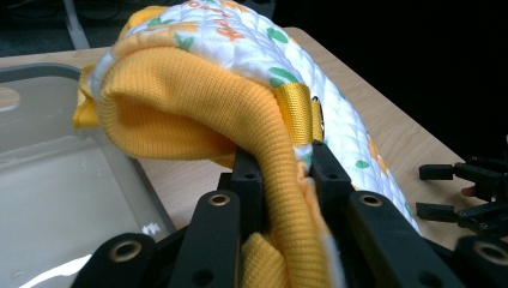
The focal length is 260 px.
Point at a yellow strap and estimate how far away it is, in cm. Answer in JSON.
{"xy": [297, 111], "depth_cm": 8.6}
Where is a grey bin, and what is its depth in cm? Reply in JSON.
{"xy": [54, 174], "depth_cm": 24.7}
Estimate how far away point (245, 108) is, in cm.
8.4
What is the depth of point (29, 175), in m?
0.240
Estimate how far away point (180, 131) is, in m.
0.099
